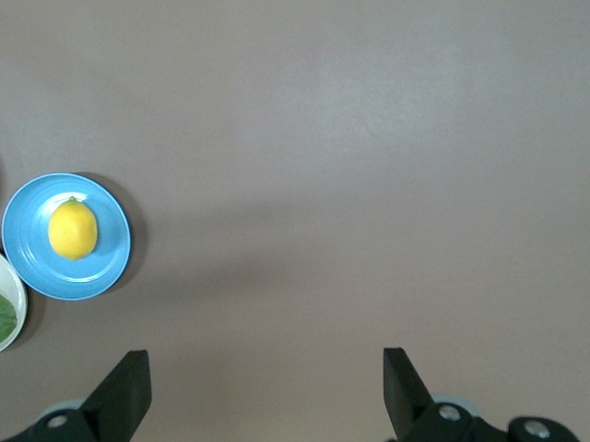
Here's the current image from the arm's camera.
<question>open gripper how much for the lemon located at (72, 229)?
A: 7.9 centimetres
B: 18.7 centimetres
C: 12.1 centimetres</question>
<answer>A</answer>
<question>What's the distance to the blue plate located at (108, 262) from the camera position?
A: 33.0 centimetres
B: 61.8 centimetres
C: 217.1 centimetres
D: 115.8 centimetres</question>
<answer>B</answer>
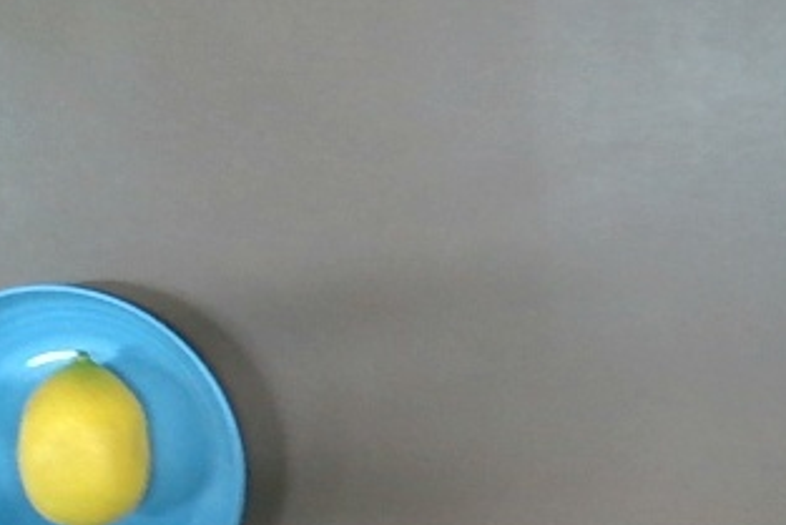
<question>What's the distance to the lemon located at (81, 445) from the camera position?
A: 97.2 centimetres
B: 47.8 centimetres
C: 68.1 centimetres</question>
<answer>B</answer>
